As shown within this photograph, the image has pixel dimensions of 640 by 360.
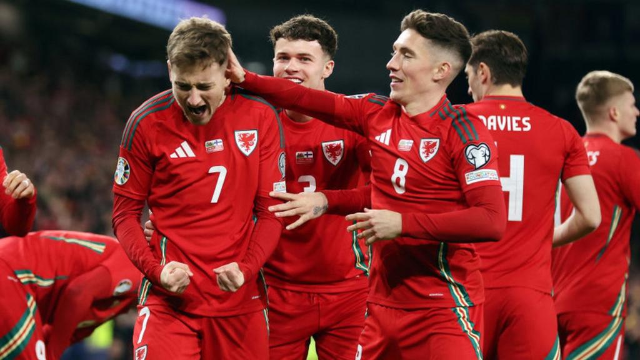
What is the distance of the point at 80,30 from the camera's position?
47406mm

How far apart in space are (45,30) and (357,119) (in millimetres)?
37604

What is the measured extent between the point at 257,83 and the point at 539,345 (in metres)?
2.18

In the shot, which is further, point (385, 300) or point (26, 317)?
point (26, 317)

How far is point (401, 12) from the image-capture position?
45812 mm

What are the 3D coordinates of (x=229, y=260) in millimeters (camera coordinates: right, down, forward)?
(-445, 393, 8047)

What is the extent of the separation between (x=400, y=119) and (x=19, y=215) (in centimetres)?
244

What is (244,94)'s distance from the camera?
8539 millimetres

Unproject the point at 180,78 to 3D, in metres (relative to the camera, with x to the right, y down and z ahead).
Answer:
(-0.65, -0.48, 7.72)

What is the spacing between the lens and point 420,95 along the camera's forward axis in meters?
8.31

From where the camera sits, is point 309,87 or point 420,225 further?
point 309,87

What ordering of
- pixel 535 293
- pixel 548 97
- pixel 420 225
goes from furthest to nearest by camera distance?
pixel 548 97
pixel 535 293
pixel 420 225

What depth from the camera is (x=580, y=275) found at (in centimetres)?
1128

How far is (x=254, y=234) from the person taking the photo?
26.8ft

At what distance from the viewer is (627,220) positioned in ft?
37.0

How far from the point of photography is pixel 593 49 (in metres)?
40.1

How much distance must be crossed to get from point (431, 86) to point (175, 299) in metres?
1.69

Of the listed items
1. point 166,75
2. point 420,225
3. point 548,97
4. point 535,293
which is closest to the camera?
point 420,225

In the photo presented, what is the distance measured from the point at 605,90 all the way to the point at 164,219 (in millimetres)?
4509

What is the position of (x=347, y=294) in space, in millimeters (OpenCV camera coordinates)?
(165, 682, 9789)

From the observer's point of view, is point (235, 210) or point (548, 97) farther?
point (548, 97)

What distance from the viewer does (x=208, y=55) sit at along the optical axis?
25.4 feet

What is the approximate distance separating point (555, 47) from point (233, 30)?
1089 centimetres
